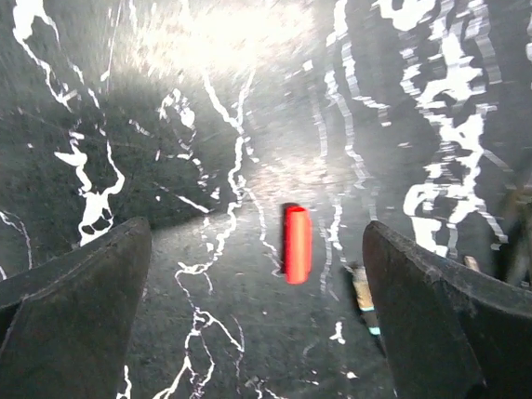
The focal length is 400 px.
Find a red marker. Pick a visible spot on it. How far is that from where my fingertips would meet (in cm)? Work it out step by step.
Where the fingertips would meet: pixel (255, 227), depth ≈ 14.9 cm
Red marker: pixel (297, 217), depth ≈ 22.0 cm
Forward = object depth − fingertip depth = 22.0 − 14.9 = 7.1 cm
Right of the fingertips ≈ 2.2 cm
Down from the fingertips ≈ 0.3 cm
Distance = √(forward² + right² + down²) = √(7.1² + 2.2² + 0.3²) = 7.4 cm
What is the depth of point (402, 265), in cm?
10.8
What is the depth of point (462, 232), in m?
0.266
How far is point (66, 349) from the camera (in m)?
0.087
